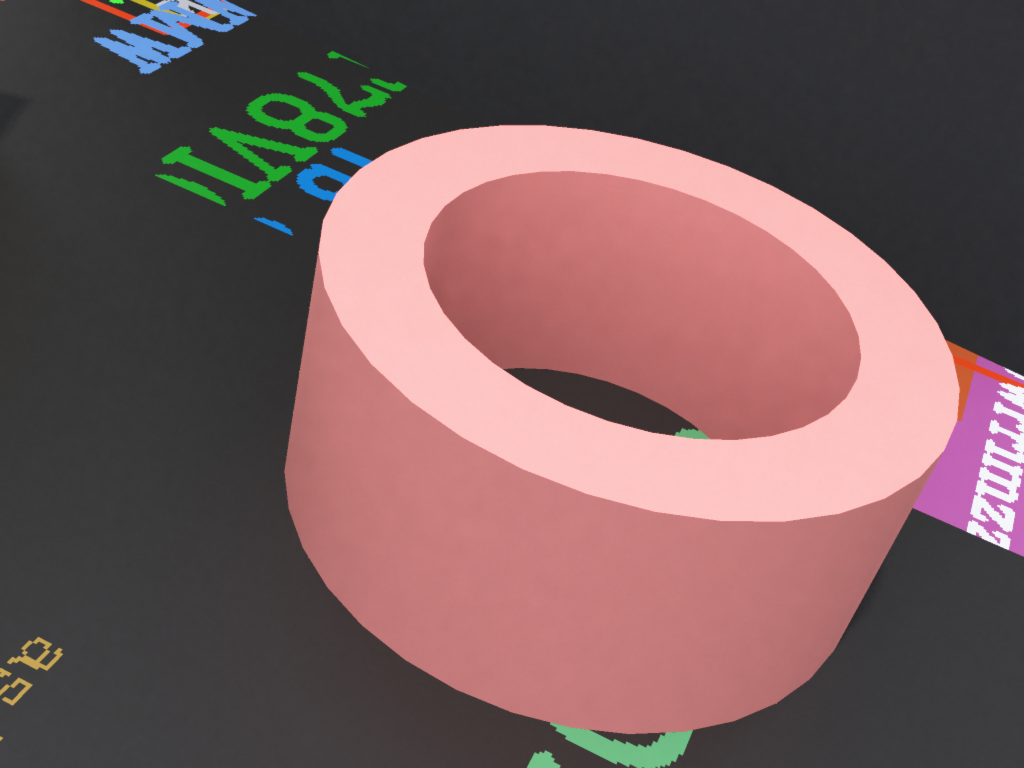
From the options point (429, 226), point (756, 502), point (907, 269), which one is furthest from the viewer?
point (907, 269)

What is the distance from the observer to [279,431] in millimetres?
254

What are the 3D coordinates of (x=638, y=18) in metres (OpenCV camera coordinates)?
(0.031, -0.090, 0.333)

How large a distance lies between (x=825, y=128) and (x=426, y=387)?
0.165m

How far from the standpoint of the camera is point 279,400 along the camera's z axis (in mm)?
261

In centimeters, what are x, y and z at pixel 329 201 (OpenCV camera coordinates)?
(-4.3, -4.3, 32.0)

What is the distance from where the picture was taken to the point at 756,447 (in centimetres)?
20.2

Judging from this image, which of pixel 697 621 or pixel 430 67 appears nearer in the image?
pixel 697 621

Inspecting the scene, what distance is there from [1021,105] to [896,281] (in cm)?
7.6

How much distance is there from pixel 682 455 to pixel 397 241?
6.2cm

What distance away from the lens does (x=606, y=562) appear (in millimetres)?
193

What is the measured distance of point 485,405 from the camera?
0.643ft

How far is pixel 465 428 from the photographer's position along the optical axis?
191 mm

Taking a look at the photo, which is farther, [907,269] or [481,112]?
[481,112]

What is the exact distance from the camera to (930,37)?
30.1cm

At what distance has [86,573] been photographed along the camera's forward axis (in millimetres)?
218

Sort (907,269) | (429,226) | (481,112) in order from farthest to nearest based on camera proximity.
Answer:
(481,112)
(907,269)
(429,226)

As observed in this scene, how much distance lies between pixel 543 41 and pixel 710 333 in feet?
0.373

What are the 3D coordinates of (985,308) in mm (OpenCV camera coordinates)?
(113, -18, 324)

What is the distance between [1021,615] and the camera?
0.259 m

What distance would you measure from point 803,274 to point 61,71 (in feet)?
0.651

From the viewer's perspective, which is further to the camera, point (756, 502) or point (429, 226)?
point (429, 226)

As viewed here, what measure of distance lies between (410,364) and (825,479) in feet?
0.208
